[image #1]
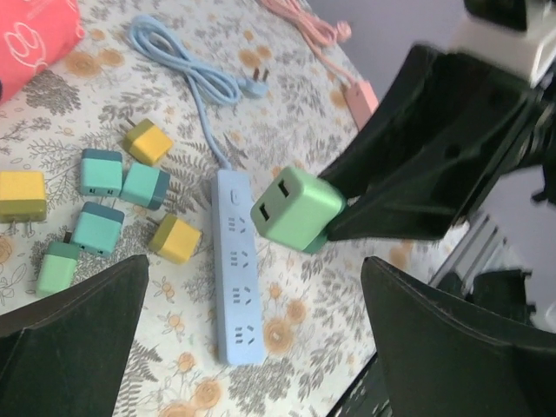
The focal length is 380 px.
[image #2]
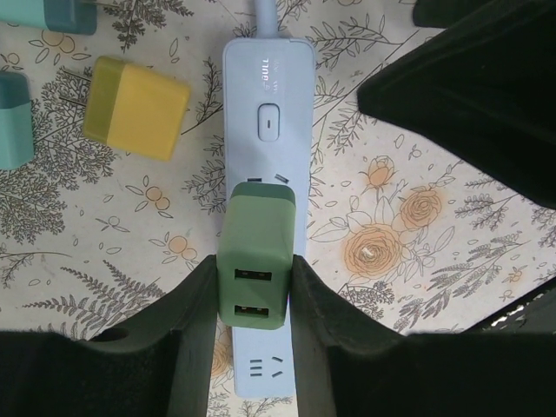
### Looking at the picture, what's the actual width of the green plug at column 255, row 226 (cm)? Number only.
2.4

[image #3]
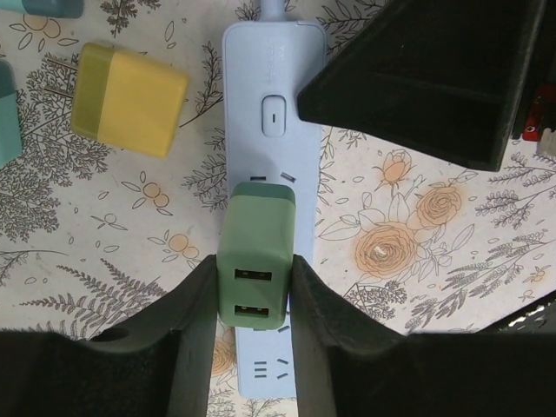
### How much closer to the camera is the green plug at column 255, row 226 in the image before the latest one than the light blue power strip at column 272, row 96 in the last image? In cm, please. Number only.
3.0

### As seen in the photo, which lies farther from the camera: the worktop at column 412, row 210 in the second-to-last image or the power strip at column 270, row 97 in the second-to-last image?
worktop

